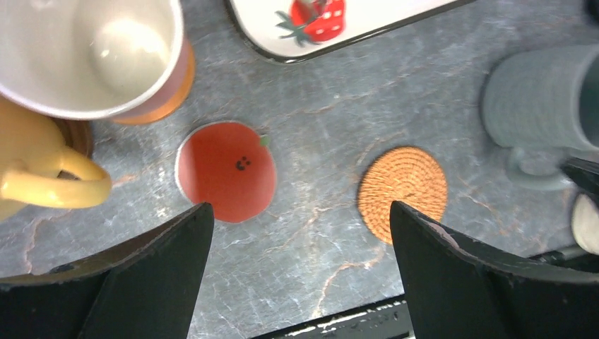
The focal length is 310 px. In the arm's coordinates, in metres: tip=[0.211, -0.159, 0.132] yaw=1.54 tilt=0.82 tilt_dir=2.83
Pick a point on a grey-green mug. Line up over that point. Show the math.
Grey-green mug: at (540, 109)
Going straight down, the gripper lands at: (261, 177)
Offset right in the picture: about 0.233 m
Offset up in the picture: about 0.057 m
Picture right, in the arm's axes = (cos(yaw), sin(yaw)) = (cos(1.54), sin(1.54)) = (0.031, 1.000)
Picture up, in the arm's axes = (-sin(yaw), cos(yaw)) = (-1.000, 0.031)
Move = offset right * picture right + offset up * picture up = 0.233 * (0.031, 1.000) + 0.057 * (-1.000, 0.031) = (-0.050, 0.235) m
Goal = tip + move = (0.211, -0.159) + (-0.050, 0.235) = (0.161, 0.076) m
Length of the move = sqrt((-0.050)^2 + 0.235^2) = 0.240 m
Already lined up (within 0.02 m)? 0.240 >= 0.02, so no
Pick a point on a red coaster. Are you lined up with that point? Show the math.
Red coaster: at (225, 169)
Going straight down, the gripper lands at: (261, 177)
Offset right in the picture: about -0.030 m
Offset up in the picture: about 0.008 m
Picture right, in the arm's axes = (cos(yaw), sin(yaw)) = (cos(1.54), sin(1.54)) = (0.031, 1.000)
Picture up, in the arm's axes = (-sin(yaw), cos(yaw)) = (-1.000, 0.031)
Move = offset right * picture right + offset up * picture up = -0.030 * (0.031, 1.000) + 0.008 * (-1.000, 0.031) = (-0.009, -0.030) m
Goal = tip + move = (0.211, -0.159) + (-0.009, -0.030) = (0.202, -0.189) m
Length of the move = sqrt((-0.009)^2 + (-0.030)^2) = 0.031 m
Lined up (within 0.02 m)? 0.031 >= 0.02, so no
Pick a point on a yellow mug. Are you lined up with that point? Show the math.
Yellow mug: at (36, 155)
Going straight down, the gripper lands at: (261, 177)
Offset right in the picture: about -0.128 m
Offset up in the picture: about 0.026 m
Picture right, in the arm's axes = (cos(yaw), sin(yaw)) = (cos(1.54), sin(1.54)) = (0.031, 1.000)
Picture up, in the arm's axes = (-sin(yaw), cos(yaw)) = (-1.000, 0.031)
Move = offset right * picture right + offset up * picture up = -0.128 * (0.031, 1.000) + 0.026 * (-1.000, 0.031) = (-0.030, -0.127) m
Goal = tip + move = (0.211, -0.159) + (-0.030, -0.127) = (0.181, -0.286) m
Length of the move = sqrt((-0.030)^2 + (-0.127)^2) = 0.130 m
Lined up (within 0.02 m)? 0.130 >= 0.02, so no
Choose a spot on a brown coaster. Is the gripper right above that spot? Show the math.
Brown coaster: at (404, 176)
Going straight down, the gripper lands at: (261, 177)
Offset right in the picture: about 0.139 m
Offset up in the picture: about -0.005 m
Picture right, in the arm's axes = (cos(yaw), sin(yaw)) = (cos(1.54), sin(1.54)) = (0.031, 1.000)
Picture up, in the arm's axes = (-sin(yaw), cos(yaw)) = (-1.000, 0.031)
Move = offset right * picture right + offset up * picture up = 0.139 * (0.031, 1.000) + (-0.005) * (-1.000, 0.031) = (0.009, 0.139) m
Goal = tip + move = (0.211, -0.159) + (0.009, 0.139) = (0.220, -0.020) m
Length of the move = sqrt(0.009^2 + 0.139^2) = 0.139 m
Lined up (within 0.02 m)? 0.139 >= 0.02, so no
